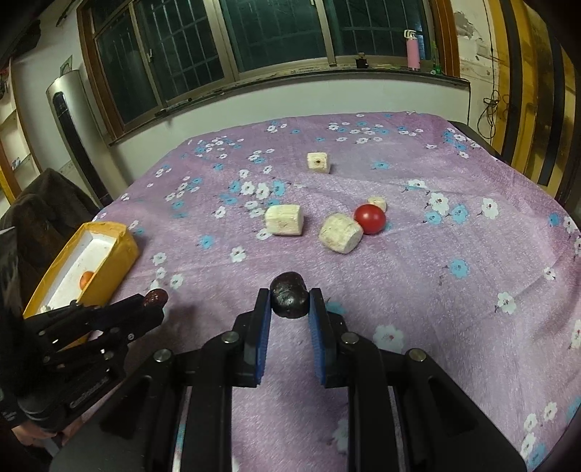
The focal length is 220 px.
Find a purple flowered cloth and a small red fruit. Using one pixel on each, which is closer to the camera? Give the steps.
Purple flowered cloth: pixel (471, 276), depth ≈ 14.2 cm
Small red fruit: pixel (370, 217), depth ≈ 18.8 cm
Compare the depths: 14.2 < 18.8
Answer: purple flowered cloth
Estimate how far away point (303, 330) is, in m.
0.151
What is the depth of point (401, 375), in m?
0.062
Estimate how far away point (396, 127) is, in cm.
36.8
